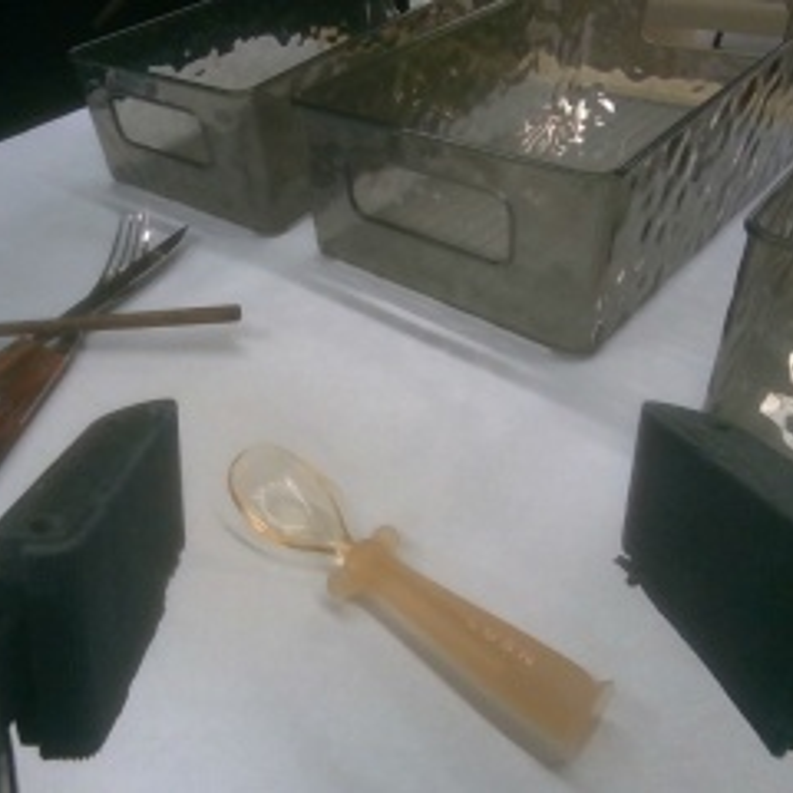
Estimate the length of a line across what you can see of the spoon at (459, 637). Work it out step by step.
Physical span ~ 13.9 cm
Endpoints: (233, 468), (588, 733)
Apparent span = sqrt((588 - 233)**2 + (733 - 468)**2) = 443 px
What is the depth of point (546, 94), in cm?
46.1
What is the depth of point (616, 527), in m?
0.220
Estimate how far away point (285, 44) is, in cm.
52.3
